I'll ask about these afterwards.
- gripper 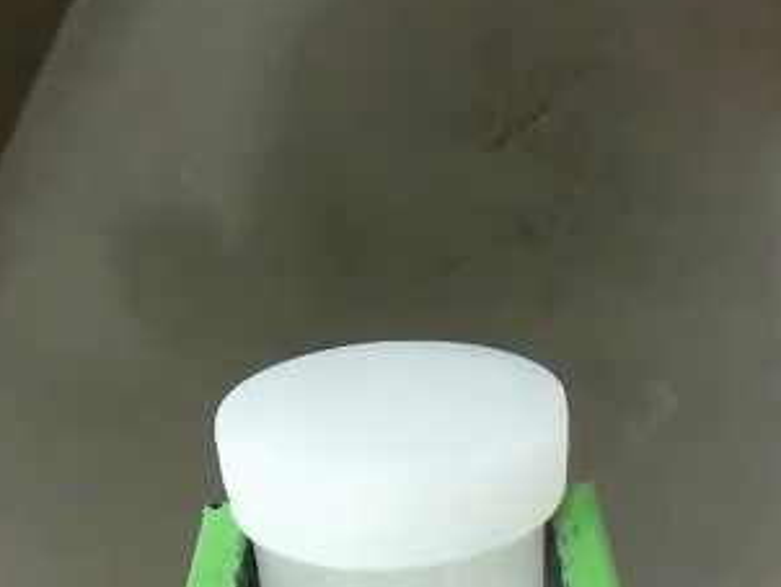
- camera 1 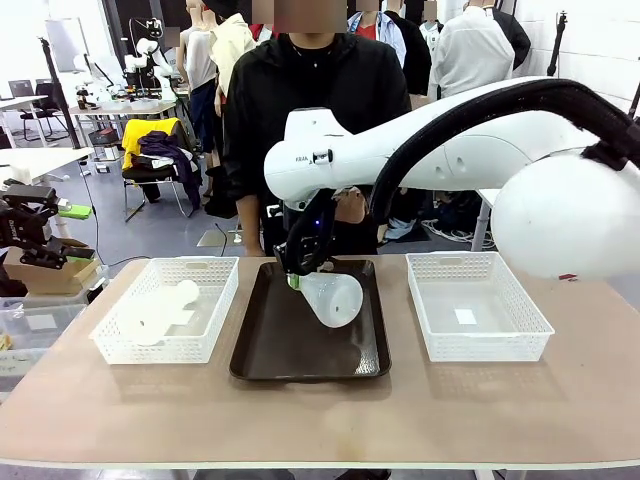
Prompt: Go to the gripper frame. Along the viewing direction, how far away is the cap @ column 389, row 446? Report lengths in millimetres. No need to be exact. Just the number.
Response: 125

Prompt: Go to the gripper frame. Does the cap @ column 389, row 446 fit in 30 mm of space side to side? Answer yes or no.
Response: no

